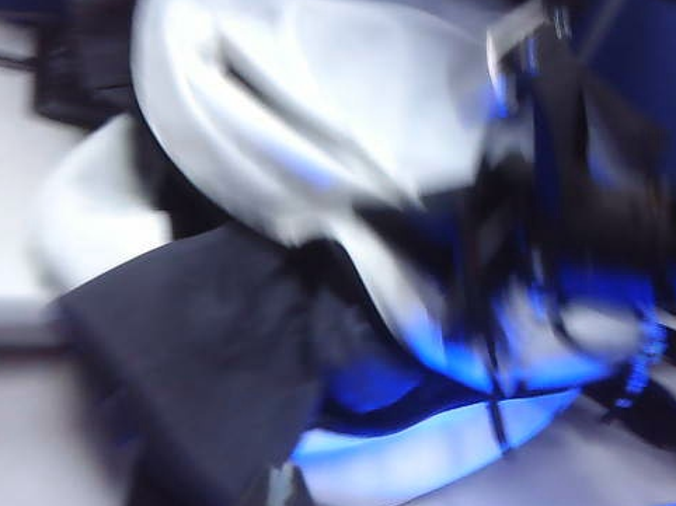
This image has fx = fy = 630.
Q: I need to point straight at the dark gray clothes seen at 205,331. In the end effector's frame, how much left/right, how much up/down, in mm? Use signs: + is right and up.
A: [-49, -91]
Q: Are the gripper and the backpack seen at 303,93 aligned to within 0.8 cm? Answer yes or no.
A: No
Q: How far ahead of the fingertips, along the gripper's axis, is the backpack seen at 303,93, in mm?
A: 233
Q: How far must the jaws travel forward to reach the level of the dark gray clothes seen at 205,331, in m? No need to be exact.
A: 0.15
